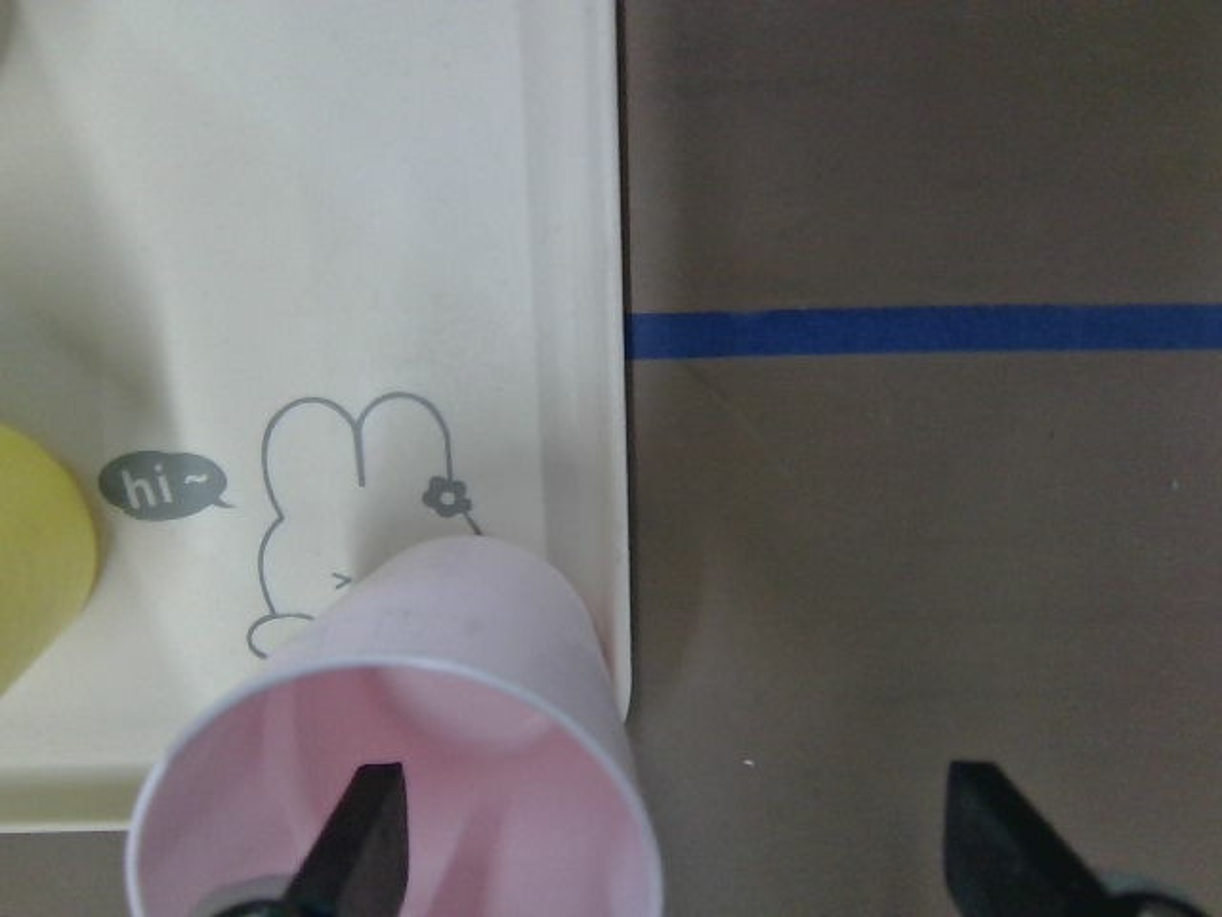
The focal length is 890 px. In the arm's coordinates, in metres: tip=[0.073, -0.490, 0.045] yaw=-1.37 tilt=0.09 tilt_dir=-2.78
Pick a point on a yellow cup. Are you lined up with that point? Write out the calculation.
Yellow cup: pixel (48, 545)
Spot straight below the gripper: (665, 656)
Offset right in the image ≈ -0.126 m
Offset up in the image ≈ 0.039 m
Image right, in the arm's axes = (cos(yaw), sin(yaw)) = (cos(-1.37), sin(-1.37)) = (0.199, -0.980)
Image up, in the arm's axes = (-sin(yaw), cos(yaw)) = (0.980, 0.199)
Move = offset right · image right + offset up · image up = -0.126 · (0.199, -0.980) + 0.039 · (0.980, 0.199) = (0.013, 0.131) m
Goal = tip + move = (0.073, -0.490) + (0.013, 0.131) = (0.086, -0.359) m
Length of the move = √(0.013² + 0.131²) = 0.132 m
Lined up (within 0.02 m)? 0.132 ≥ 0.02, so no
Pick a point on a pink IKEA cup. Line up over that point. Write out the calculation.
Pink IKEA cup: pixel (455, 667)
Spot straight below the gripper: (665, 656)
Offset right in the image ≈ -0.035 m
Offset up in the image ≈ 0.036 m
Image right, in the arm's axes = (cos(yaw), sin(yaw)) = (cos(-1.37), sin(-1.37)) = (0.199, -0.980)
Image up, in the arm's axes = (-sin(yaw), cos(yaw)) = (0.980, 0.199)
Move = offset right · image right + offset up · image up = -0.035 · (0.199, -0.980) + 0.036 · (0.980, 0.199) = (0.028, 0.041) m
Goal = tip + move = (0.073, -0.490) + (0.028, 0.041) = (0.101, -0.449) m
Length of the move = √(0.028² + 0.041²) = 0.050 m
Lined up before moving (within 0.02 m)? 0.050 ≥ 0.02, so no
